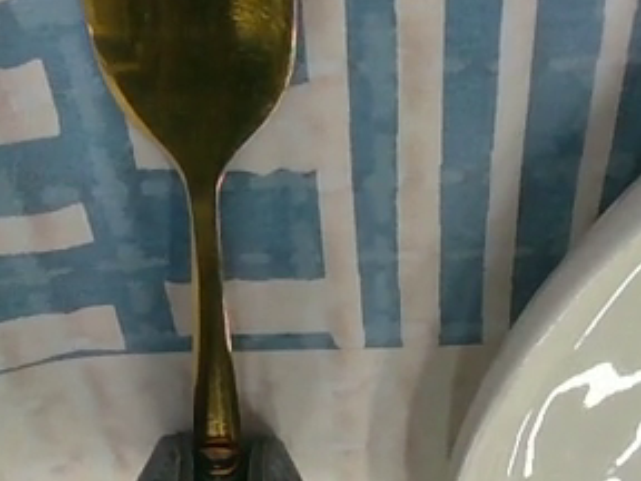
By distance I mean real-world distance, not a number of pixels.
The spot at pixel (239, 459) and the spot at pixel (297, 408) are 12 millimeters apart.
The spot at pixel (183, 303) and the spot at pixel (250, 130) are 33 millimeters apart.
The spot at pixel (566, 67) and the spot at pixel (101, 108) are 56 millimeters apart.
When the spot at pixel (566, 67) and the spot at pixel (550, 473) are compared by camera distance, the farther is the spot at pixel (550, 473).
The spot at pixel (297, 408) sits 139 millimeters from the camera.
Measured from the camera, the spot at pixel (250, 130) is 105 millimeters away.
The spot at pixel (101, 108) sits 108 millimeters from the camera.
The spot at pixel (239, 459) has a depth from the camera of 136 millimeters.
